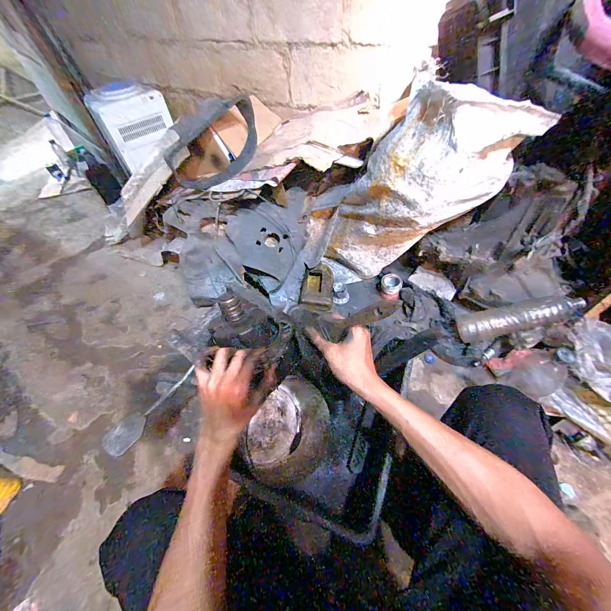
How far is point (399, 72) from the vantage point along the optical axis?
90.5 cm

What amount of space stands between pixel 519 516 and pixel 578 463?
0.644 m

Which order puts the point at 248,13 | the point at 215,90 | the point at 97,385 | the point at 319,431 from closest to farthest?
1. the point at 319,431
2. the point at 97,385
3. the point at 248,13
4. the point at 215,90

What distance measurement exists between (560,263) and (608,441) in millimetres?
495

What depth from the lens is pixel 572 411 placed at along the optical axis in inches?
27.36

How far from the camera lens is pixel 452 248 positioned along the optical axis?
896mm

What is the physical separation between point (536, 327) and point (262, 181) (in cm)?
90.8

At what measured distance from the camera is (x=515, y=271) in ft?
2.628

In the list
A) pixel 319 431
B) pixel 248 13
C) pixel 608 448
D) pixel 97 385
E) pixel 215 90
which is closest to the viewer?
pixel 319 431

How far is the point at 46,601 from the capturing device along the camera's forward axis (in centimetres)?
60.6

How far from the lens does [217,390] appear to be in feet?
1.156

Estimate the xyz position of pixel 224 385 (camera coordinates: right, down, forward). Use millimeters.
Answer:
(-102, 100, 351)

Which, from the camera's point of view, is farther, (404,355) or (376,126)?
(376,126)

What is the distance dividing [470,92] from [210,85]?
1.220m

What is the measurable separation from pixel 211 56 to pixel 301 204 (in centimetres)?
85.2

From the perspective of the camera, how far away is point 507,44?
1.755 ft

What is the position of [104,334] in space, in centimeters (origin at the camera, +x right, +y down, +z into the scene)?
(-73.6, 10.5, 102.4)

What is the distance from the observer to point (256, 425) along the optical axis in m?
0.551

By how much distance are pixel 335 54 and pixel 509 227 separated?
0.825m

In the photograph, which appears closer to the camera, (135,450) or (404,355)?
(404,355)

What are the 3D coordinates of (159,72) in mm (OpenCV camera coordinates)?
(-725, -1156, 1386)

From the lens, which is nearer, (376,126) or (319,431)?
(319,431)

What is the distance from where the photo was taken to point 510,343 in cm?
82.7
